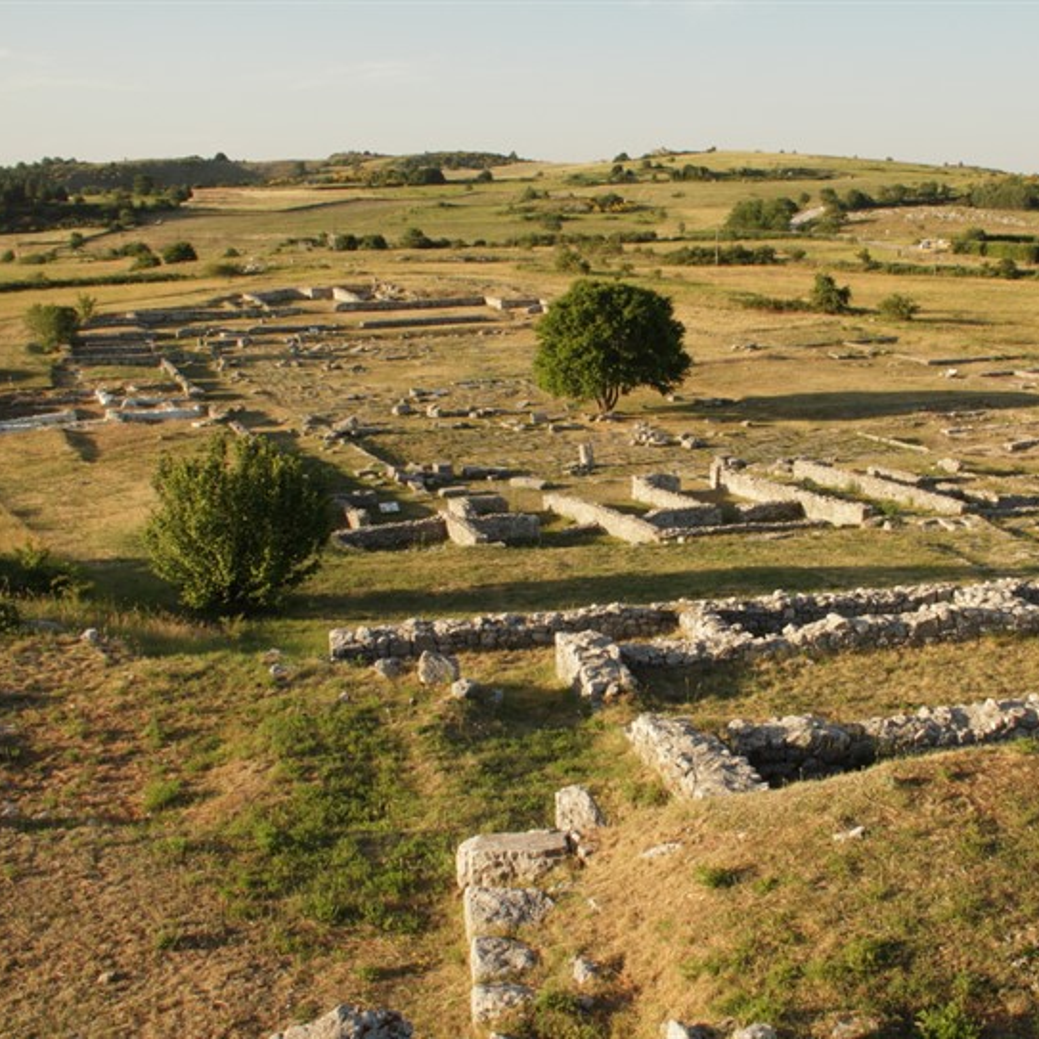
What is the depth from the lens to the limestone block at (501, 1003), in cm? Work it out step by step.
Opposite edges: (469, 1004), (532, 999)
True size across the line of sight ~ 38.6 cm
Size in pixels = sqrt((532 - 469)**2 + (1004 - 999)**2) = 63 px
Focal length ~ 1170 px
Distance = focal length * true size / size in pixels = 1170 * 38.6 / 63 = 716.9 cm
